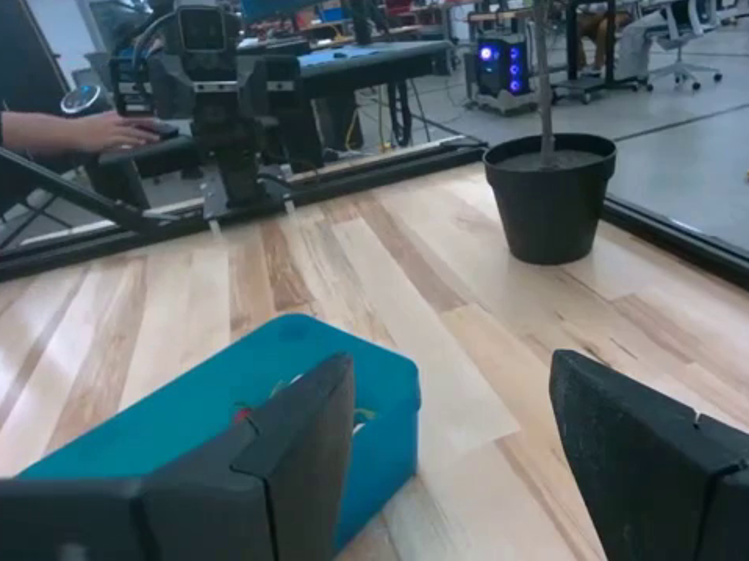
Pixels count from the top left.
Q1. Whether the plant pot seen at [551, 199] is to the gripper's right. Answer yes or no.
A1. yes

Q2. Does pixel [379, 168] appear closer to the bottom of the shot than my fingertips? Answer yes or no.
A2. no

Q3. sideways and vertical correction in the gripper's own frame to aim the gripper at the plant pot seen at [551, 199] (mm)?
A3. 119 mm to the right, 35 mm down

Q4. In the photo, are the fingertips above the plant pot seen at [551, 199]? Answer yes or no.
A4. no

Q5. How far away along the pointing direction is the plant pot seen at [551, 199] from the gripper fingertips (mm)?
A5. about 356 mm

